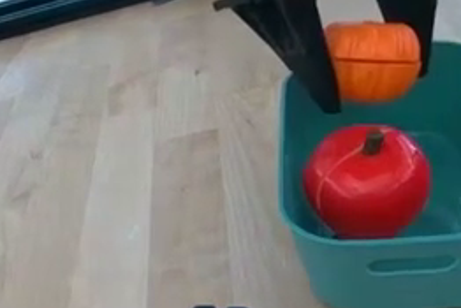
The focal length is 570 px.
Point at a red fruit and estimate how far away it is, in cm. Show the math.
Location: (366, 173)
Edge pixels: (325, 139), (408, 222)
Apparent size = √((408 − 325)² + (222 − 139)²) = 117 px
Actual size ≈ 5.5 cm
Depth = focal length × actual size / apparent size = 570 × 5.5 / 117 = 26.8 cm
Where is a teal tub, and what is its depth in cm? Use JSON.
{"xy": [437, 268], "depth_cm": 23.4}
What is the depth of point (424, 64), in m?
0.279
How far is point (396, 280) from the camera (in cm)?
23.9
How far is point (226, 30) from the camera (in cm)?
51.1
